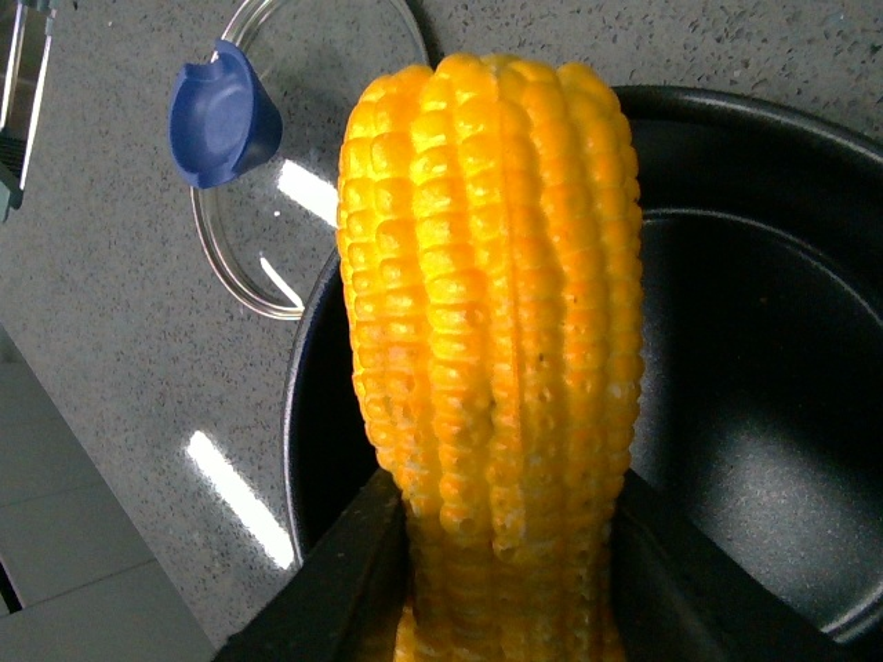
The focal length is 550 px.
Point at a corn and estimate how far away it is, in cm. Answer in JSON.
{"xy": [489, 214], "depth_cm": 7.4}
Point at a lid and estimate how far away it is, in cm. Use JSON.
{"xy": [313, 51], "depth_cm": 26.3}
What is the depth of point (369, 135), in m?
0.082
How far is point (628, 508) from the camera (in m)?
0.080
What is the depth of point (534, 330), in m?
0.074
